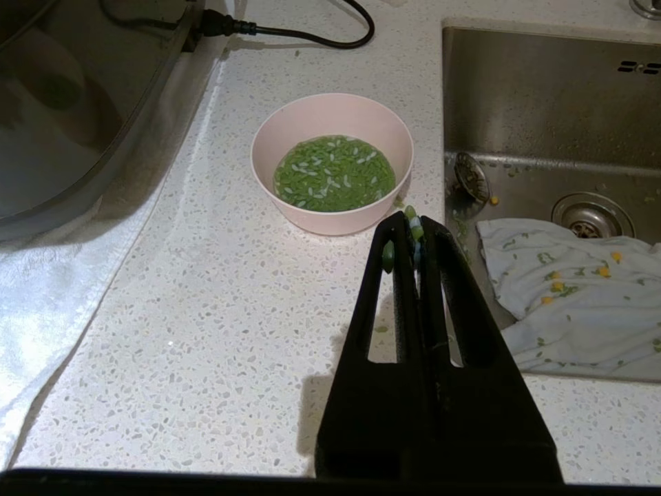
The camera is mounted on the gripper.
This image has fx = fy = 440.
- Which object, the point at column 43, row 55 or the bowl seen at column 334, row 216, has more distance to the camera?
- I'd go with the bowl seen at column 334, row 216.
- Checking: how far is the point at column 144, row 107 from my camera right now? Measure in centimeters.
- Its depth is about 33.7 centimetres.
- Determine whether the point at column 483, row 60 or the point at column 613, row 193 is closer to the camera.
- Should be the point at column 483, row 60.
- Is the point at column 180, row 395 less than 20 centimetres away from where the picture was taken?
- No
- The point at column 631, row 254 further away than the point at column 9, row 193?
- Yes
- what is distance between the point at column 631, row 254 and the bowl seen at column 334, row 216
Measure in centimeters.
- I get 45.9 centimetres.
